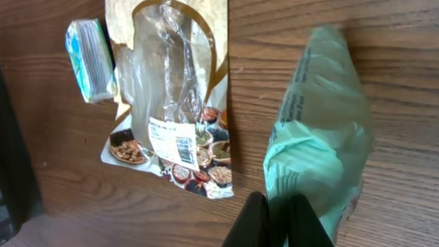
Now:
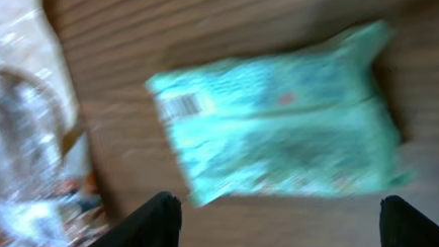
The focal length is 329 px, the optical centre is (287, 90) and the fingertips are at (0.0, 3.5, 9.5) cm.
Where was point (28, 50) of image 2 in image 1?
out of view
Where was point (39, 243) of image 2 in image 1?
[172, 163]
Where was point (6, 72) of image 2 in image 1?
[185, 10]
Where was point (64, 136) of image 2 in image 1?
[213, 72]
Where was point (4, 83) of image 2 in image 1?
[181, 20]
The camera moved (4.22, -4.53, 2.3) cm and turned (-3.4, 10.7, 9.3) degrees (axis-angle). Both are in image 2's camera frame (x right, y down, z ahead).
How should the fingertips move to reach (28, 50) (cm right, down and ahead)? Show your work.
In image 1: out of view, so can't triangulate
Depth by eye ≈ 19.4 cm
Right of the camera ≈ -15.5 cm
Down from the camera ≈ -2.4 cm
Offset = (right, down, depth) − fingertips = (-15.5, -2.4, 19.4) − (0.0, 3.5, 9.5) = (-15.5, -5.9, 9.9) cm
Between the fingers? no
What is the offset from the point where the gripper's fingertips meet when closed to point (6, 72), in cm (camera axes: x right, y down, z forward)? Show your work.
In image 1: (185, 10)
Lens distortion: small
Corrected for the turn = (185, 10) rotated by (3.4, -10.7, -9.3) degrees = (96, 6)
Disparity in x = 96 − 6 = 90 px
Pixels from centre = 96 − 287 = -191 px
Depth = (focal length × move right − pixels from centre × move ahead) / disparity = (329 × 4.22 − (-191) × 2.3) / 90 = (1388.38 − (-439.3)) / 90 = 1827.68 / 90 = 20.3 cm
Right of the camera ≈ -17.6 cm
Down from the camera ≈ -1.1 cm
Offset = (right, down, depth) − fingertips = (-17.6, -1.1, 20.3) − (0.0, 3.5, 9.5) = (-17.6, -4.6, 10.8) cm
Between the fingers? no
